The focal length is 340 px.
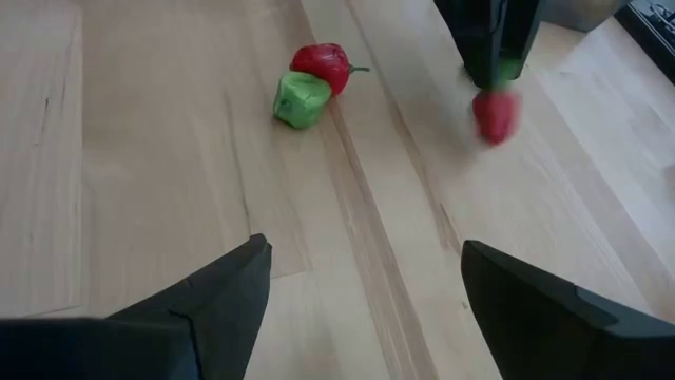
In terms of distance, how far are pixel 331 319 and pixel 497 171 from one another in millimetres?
168

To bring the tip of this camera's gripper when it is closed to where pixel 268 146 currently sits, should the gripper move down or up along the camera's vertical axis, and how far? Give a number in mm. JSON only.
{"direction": "up", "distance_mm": 44}

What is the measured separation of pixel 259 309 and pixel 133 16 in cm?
20.4

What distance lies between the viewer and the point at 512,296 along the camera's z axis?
0.267ft

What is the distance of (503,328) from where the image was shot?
0.085m

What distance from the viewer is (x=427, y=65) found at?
28.4cm

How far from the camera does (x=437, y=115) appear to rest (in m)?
0.257

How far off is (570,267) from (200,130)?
9.81 inches

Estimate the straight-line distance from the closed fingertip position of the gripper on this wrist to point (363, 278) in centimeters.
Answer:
6.9

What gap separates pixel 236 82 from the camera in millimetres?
206

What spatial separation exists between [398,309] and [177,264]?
4.18 inches

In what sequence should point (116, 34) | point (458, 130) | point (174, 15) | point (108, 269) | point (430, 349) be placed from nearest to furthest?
point (108, 269) < point (430, 349) < point (116, 34) < point (174, 15) < point (458, 130)

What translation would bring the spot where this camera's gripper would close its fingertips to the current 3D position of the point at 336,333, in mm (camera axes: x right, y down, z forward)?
(-12, 46, 47)

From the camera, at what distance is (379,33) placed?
0.283 m

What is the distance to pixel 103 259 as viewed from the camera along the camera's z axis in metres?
0.138

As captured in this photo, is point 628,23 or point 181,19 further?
point 628,23

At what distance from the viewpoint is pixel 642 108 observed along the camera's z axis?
39.7cm

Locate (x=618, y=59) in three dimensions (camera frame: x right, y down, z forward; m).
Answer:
(0.366, -0.174, 0.444)

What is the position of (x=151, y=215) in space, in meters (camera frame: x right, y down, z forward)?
(-0.085, 0.011, 0.153)

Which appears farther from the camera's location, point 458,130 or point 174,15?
point 458,130

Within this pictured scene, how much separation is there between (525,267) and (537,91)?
0.306 metres

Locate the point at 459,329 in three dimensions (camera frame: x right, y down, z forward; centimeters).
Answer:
(6.3, 7.2, 17.9)

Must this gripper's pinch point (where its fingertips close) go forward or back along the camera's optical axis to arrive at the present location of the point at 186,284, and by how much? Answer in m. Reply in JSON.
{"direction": "back", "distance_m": 0.039}

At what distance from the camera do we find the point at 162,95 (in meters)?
0.184

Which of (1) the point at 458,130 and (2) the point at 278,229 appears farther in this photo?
(1) the point at 458,130

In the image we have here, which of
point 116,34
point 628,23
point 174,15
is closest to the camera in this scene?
point 116,34

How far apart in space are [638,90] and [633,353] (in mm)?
512
